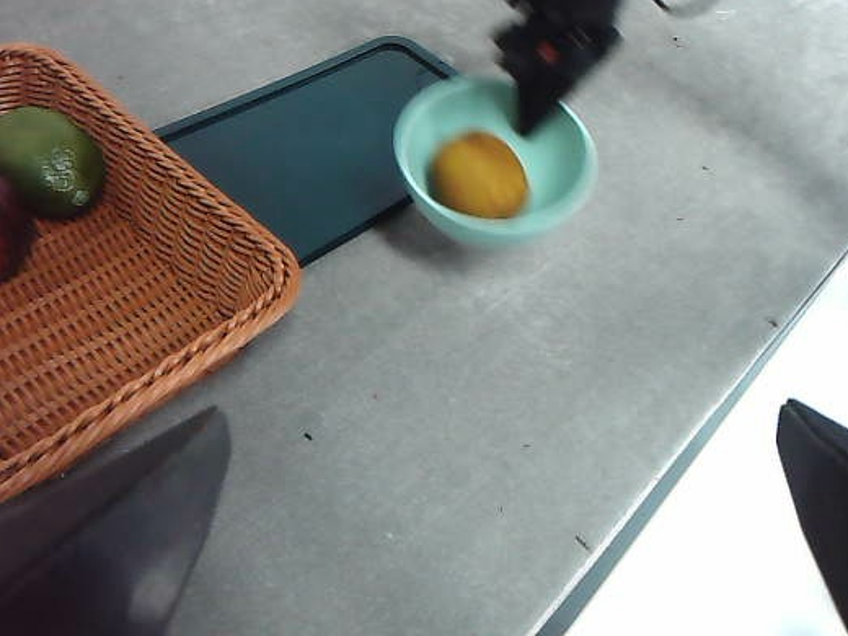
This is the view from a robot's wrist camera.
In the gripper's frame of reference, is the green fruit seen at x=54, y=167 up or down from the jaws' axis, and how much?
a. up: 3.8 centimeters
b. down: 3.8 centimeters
b. down: 3.8 centimeters

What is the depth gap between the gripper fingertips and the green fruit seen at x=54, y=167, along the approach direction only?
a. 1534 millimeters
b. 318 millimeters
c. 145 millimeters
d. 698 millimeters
b. 318 millimeters

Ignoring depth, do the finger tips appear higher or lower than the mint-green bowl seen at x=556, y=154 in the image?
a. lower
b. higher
a. lower

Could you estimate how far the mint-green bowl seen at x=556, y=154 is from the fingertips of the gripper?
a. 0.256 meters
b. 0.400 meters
b. 0.400 meters

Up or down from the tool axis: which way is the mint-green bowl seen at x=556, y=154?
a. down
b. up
a. down

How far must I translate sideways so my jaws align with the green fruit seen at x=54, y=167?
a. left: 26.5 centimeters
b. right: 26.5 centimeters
a. left: 26.5 centimeters

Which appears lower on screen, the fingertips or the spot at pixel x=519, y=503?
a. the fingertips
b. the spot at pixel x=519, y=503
b. the spot at pixel x=519, y=503

